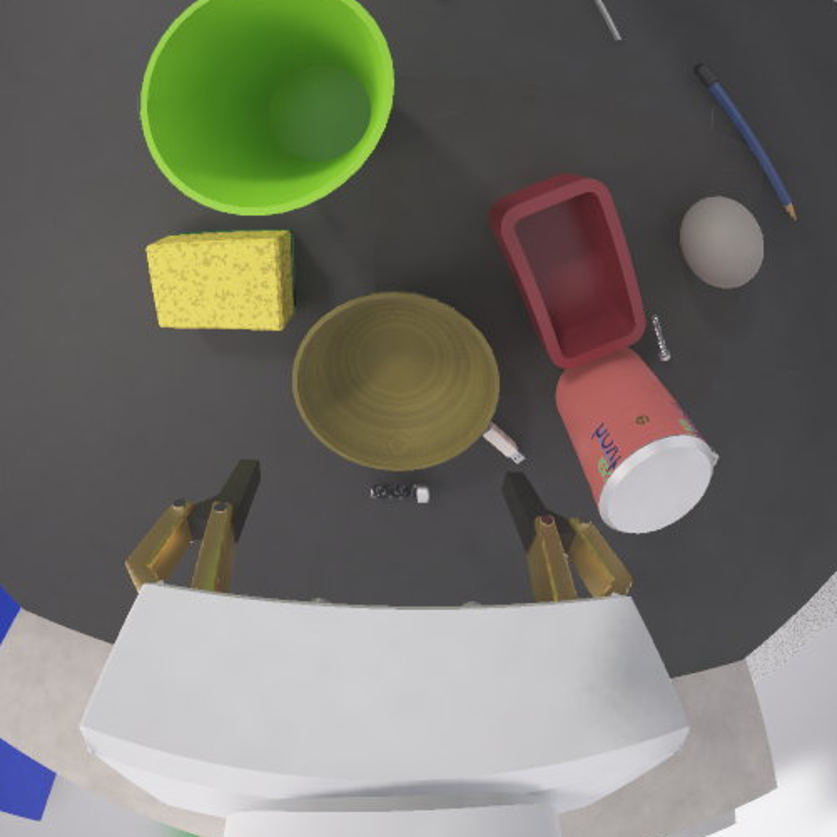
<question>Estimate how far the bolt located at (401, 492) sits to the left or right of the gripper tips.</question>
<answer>For the bolt located at (401, 492): 21mm right.</answer>
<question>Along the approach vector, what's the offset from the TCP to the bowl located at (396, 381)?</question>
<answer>The bowl is 135mm ahead.</answer>
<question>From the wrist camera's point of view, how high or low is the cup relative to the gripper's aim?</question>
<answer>About 170mm up.</answer>
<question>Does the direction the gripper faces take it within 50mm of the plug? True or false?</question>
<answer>False</answer>
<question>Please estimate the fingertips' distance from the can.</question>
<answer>That's about 130mm.</answer>
